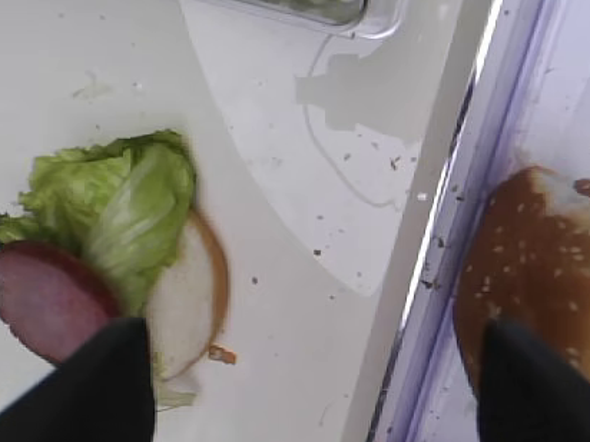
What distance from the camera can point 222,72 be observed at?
10.76 inches

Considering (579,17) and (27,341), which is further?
(27,341)

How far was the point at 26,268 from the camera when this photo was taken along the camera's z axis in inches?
10.47

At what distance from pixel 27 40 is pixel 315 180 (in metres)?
0.13

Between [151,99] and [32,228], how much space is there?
0.225ft

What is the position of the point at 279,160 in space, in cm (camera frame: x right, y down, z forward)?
(-0.6, -2.4, 28.1)

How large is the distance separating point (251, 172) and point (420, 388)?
11.8 cm

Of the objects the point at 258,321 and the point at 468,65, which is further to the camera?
the point at 258,321

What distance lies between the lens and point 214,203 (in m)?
0.29

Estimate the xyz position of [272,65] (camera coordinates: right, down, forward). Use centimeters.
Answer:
(-0.9, -6.1, 26.9)

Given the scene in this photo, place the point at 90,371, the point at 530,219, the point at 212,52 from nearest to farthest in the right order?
the point at 90,371
the point at 530,219
the point at 212,52

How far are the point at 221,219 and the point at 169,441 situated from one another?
0.370 ft

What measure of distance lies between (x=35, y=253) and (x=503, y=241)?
167 millimetres

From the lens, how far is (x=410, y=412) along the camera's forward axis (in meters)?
0.31

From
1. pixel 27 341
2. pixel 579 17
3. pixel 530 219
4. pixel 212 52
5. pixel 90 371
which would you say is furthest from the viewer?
pixel 27 341

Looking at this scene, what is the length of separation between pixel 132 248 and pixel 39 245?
34 millimetres

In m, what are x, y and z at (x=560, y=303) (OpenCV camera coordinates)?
(0.073, 0.023, 0.193)

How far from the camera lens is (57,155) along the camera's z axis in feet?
0.86

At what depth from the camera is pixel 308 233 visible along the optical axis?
289mm

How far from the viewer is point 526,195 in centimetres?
21.8

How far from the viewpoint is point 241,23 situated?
26.6 cm

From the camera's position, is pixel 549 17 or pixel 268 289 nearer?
pixel 549 17

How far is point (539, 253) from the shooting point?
0.660 feet
